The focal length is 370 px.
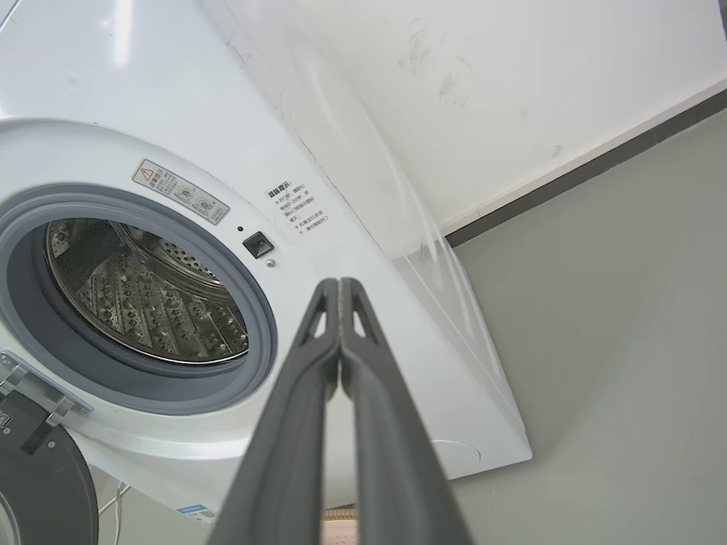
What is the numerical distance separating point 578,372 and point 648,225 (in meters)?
0.34

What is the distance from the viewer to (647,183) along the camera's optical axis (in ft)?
2.58

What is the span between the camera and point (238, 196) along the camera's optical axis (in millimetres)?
316

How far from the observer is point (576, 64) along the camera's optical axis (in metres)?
0.77

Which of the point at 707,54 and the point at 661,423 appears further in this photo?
the point at 707,54

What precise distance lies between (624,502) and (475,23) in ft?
2.69

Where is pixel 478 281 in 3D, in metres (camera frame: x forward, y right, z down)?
(0.874, 0.262, 0.021)

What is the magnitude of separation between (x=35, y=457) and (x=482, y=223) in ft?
3.20

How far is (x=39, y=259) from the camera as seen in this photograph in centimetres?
43.6

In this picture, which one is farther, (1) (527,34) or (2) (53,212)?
(1) (527,34)

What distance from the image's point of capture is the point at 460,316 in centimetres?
53.7

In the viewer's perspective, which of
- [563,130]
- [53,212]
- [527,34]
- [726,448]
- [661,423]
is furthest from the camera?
[563,130]

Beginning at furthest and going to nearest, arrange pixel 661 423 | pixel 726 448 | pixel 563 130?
pixel 563 130, pixel 661 423, pixel 726 448

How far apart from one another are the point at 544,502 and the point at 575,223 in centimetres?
57.0

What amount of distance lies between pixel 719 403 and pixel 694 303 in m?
0.16

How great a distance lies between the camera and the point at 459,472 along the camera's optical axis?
1.770 ft

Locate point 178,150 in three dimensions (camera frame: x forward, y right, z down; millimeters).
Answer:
(274, -142, -94)

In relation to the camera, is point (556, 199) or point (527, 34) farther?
point (556, 199)

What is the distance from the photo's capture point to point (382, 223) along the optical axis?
0.38m

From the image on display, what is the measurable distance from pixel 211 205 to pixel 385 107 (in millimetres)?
623

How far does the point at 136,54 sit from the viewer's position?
23.7cm

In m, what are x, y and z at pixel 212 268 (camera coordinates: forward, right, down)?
(0.357, -0.149, -0.004)

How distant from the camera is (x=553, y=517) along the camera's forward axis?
1.558ft
